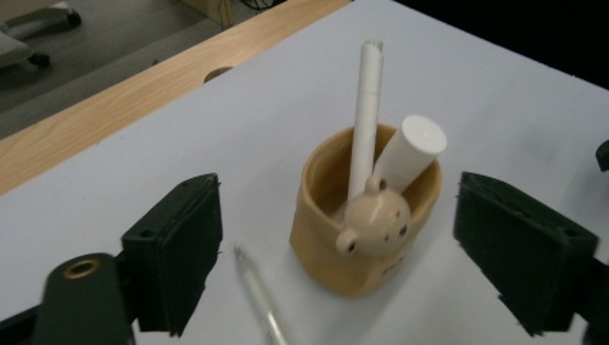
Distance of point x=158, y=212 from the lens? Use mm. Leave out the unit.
72

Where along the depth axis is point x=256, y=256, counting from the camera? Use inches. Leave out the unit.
8.6

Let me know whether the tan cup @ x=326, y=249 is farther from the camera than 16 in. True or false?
False.

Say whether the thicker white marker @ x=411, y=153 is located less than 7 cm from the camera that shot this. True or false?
False.

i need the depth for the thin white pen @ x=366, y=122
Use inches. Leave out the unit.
6.8

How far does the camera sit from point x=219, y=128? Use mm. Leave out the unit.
289

